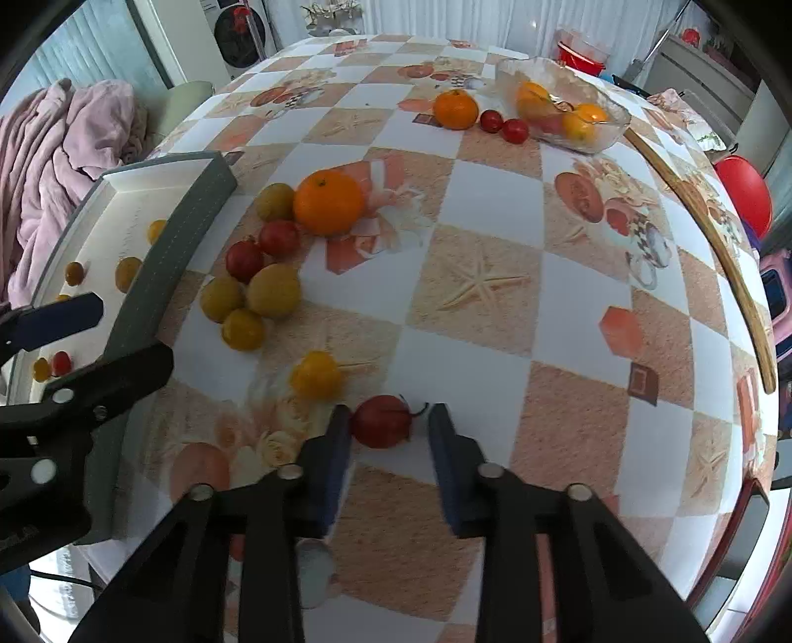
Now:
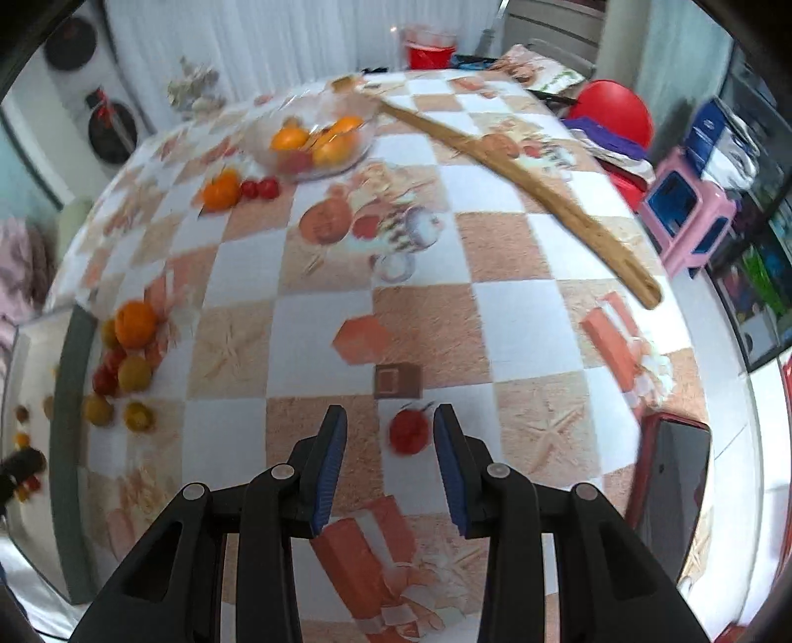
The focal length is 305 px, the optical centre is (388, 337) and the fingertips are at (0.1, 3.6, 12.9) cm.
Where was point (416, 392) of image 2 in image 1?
[654, 399]
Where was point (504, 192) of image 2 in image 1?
[703, 243]
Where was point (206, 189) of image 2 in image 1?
[437, 98]
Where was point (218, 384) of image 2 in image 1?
[460, 322]
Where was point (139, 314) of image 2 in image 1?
[345, 192]
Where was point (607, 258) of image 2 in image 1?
[755, 339]
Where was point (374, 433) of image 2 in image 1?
[622, 428]
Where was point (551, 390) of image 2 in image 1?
[716, 431]
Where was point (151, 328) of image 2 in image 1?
[352, 217]
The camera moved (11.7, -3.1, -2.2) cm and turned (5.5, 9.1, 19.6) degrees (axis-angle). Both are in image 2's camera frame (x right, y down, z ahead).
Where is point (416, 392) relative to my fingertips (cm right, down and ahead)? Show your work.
Match in image 1: (654, 399)
Lens distortion: too large to triangulate
Depth by eye ≈ 16.2 cm
Right of the camera = (x − centre x) × depth / focal length = (416 − 388) × 16.2 / 305 = 1.5 cm
Down from the camera = (y − centre y) × depth / focal length = (392 − 337) × 16.2 / 305 = 2.9 cm
From the fingertips = (right, down, depth) − fingertips = (1.5, 2.9, 16.2) − (0.1, 3.6, 12.9) = (1.4, -0.7, 3.3) cm
Between the fingers? no
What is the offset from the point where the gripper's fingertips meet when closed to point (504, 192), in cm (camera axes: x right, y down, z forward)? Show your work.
Match in image 1: (703, 243)
Lens distortion: too large to triangulate
Depth by eye ≈ 22.5 cm
Right of the camera ≈ 9.8 cm
Down from the camera ≈ -12.4 cm
From the fingertips = (right, down, depth) − fingertips = (9.8, -12.4, 22.5) − (0.1, 3.6, 12.9) = (9.7, -16.0, 9.6) cm
Between the fingers? no
